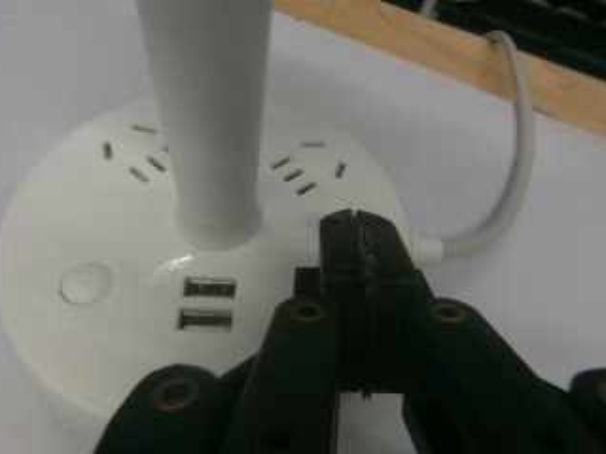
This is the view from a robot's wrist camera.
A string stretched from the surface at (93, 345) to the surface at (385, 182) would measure ten centimetres.
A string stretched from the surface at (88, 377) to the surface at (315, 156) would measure nine centimetres.
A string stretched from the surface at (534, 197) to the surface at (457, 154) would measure four centimetres.
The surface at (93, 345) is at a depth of ten centimetres.
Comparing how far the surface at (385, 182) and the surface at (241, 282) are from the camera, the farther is the surface at (385, 182).
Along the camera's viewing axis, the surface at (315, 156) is fourteen centimetres out.
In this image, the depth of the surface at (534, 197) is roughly eighteen centimetres.
